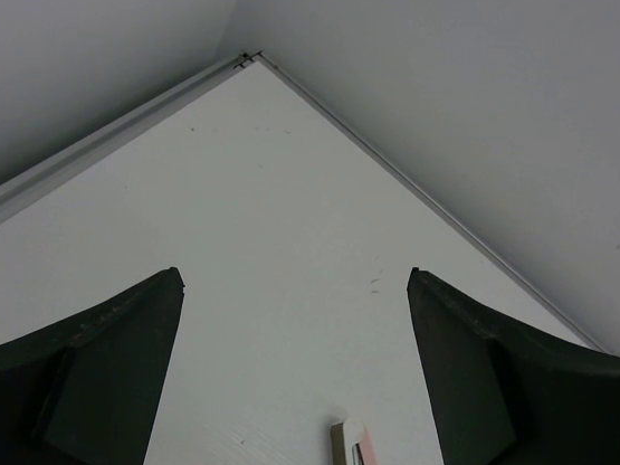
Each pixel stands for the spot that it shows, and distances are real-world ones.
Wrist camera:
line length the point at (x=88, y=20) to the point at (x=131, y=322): 20 inches
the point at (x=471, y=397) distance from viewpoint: 4 inches
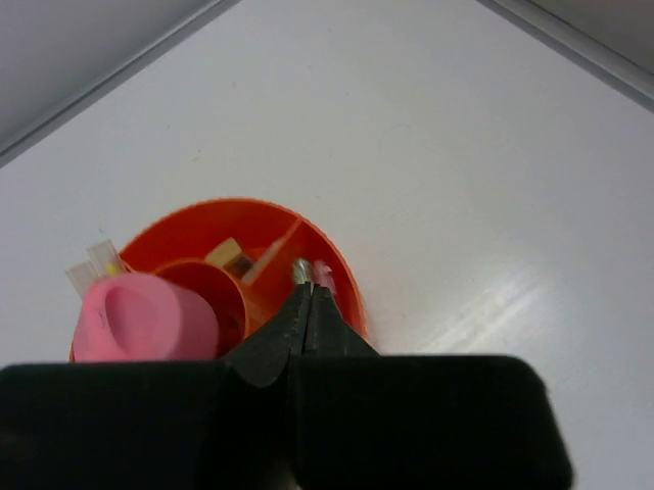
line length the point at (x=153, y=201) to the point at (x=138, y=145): 3 inches
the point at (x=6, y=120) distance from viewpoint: 17 inches
